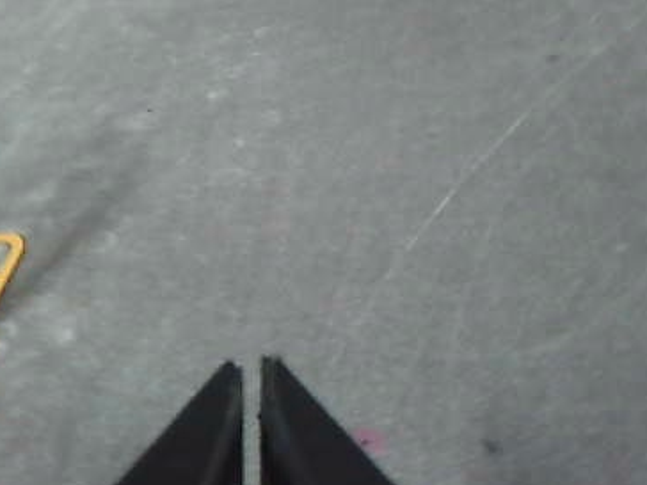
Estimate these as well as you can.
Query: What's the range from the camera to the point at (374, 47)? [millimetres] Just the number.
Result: 481
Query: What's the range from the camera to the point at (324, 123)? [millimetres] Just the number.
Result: 419
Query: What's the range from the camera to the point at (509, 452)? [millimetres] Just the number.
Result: 249
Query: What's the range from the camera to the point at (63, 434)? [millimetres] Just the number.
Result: 279
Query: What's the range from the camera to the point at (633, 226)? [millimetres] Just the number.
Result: 319
